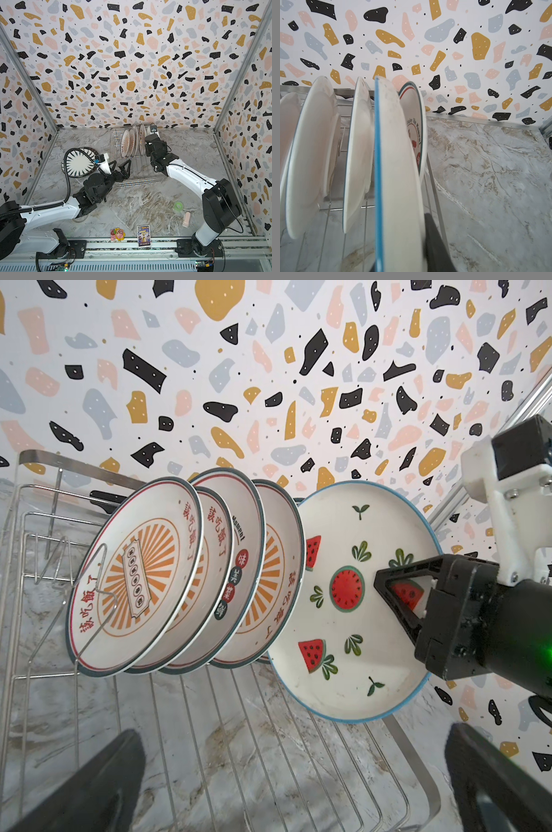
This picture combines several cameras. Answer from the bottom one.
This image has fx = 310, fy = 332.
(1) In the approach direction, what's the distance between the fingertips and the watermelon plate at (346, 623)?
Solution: The watermelon plate at (346, 623): 17.7 centimetres.
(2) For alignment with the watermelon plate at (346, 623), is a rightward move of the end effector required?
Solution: yes
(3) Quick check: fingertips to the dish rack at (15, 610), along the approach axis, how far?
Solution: Approx. 18.2 centimetres.
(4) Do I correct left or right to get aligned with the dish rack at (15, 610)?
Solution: That's left.
